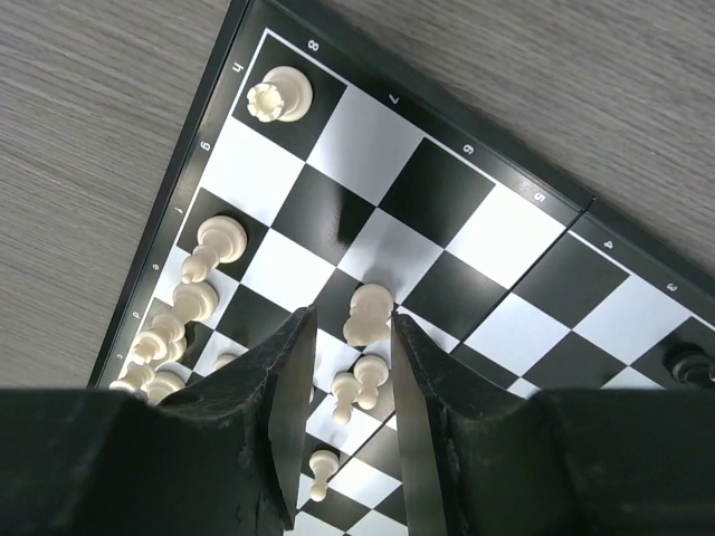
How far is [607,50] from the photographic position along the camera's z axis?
14.8cm

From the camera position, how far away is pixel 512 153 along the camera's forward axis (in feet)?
0.50

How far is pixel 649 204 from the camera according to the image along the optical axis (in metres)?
0.17

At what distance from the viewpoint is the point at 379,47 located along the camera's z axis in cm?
14.8

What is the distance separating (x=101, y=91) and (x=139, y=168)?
3.3cm

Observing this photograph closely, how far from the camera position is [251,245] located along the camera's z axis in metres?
0.18

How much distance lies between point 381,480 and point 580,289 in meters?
0.15

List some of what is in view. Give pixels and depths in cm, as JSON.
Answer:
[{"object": "white pawn", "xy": [369, 313], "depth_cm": 17.2}, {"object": "white rook", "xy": [279, 97], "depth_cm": 12.7}, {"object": "board", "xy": [508, 240], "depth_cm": 16.7}]

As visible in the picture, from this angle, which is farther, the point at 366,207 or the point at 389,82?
the point at 366,207

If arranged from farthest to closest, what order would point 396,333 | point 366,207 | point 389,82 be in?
point 366,207
point 389,82
point 396,333

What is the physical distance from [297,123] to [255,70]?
22 millimetres

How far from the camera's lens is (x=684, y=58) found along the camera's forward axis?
146mm

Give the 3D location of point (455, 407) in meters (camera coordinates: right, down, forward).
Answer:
(0.015, 0.022, 0.067)

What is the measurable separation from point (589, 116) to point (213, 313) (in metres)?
0.17

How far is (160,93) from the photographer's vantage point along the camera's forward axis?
0.574 feet

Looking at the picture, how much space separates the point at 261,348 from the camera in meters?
0.10

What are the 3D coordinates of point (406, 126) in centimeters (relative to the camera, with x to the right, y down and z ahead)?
(1.6, -4.9, 15.3)

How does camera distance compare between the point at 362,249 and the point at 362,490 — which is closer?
the point at 362,249
